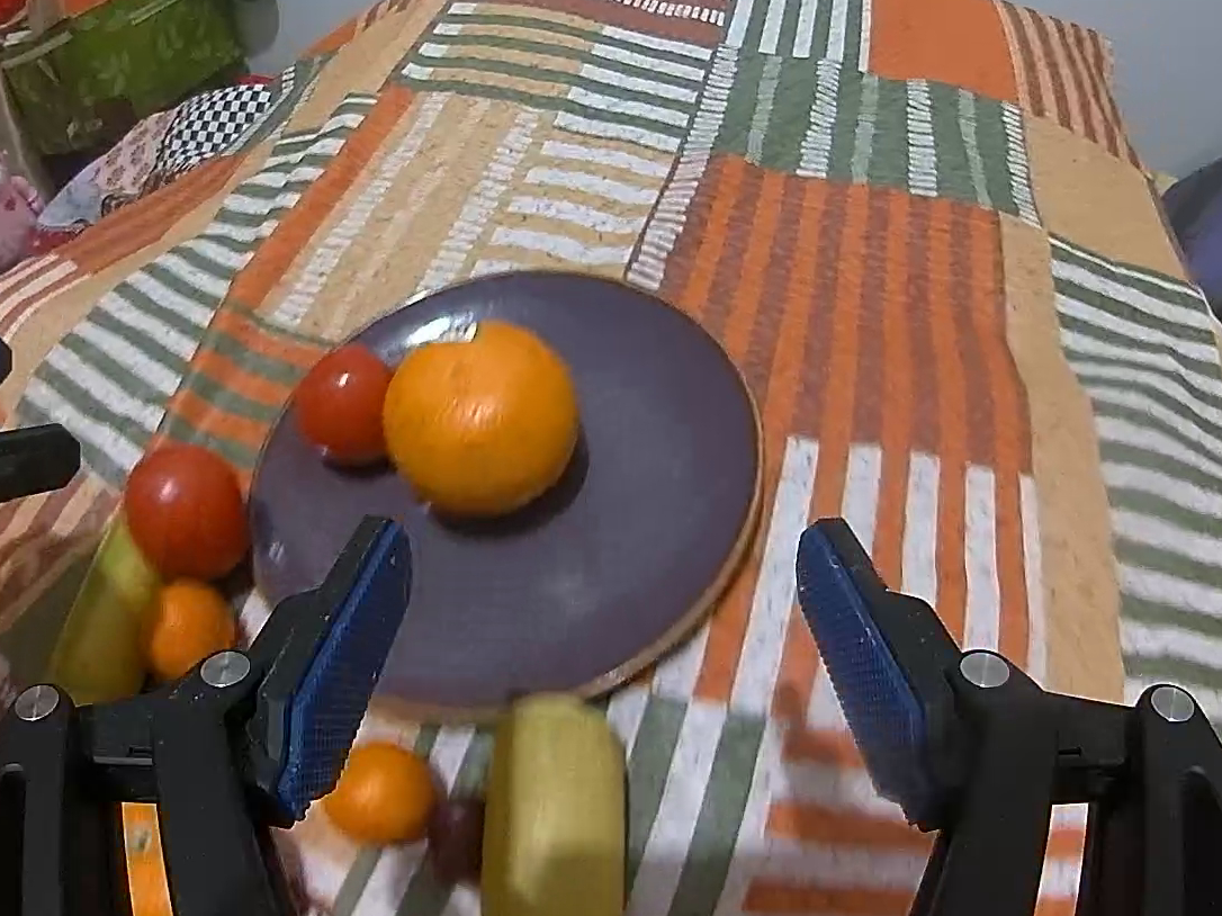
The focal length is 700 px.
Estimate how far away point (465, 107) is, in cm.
41.0
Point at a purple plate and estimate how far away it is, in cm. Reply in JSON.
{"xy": [644, 493], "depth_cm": 23.8}
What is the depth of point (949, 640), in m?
0.077
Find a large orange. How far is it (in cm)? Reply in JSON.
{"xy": [481, 420], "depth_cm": 21.3}
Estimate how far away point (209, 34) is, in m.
1.291
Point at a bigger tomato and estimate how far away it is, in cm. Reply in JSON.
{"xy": [185, 510], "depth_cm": 20.1}
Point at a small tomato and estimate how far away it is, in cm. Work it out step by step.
Location: (342, 401)
Opposite edges: (336, 465), (343, 345)
Apparent span = √((343 − 336)² + (465 − 345)²) = 120 px
Real span ≈ 4.5 cm
Distance = focal length × real span ÷ apparent span = 700 × 4.5 ÷ 120 = 26.2 cm
